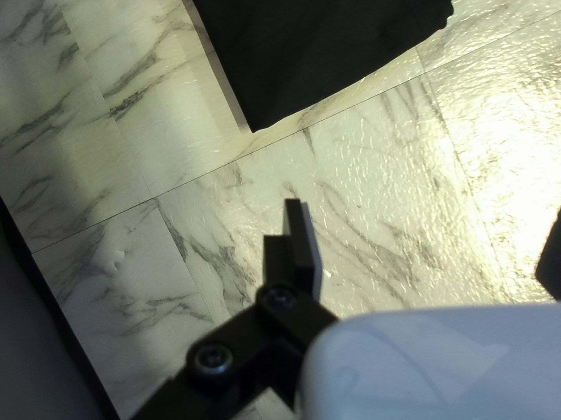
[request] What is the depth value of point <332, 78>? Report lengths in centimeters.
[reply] 41.5
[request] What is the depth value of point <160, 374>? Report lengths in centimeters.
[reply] 47.5
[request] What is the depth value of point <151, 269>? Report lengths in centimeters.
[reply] 46.1
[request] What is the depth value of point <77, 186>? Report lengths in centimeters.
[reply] 44.8
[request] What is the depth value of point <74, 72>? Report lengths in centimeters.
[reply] 43.3
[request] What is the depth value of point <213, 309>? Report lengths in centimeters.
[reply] 46.7
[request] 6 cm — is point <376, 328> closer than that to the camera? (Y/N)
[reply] N
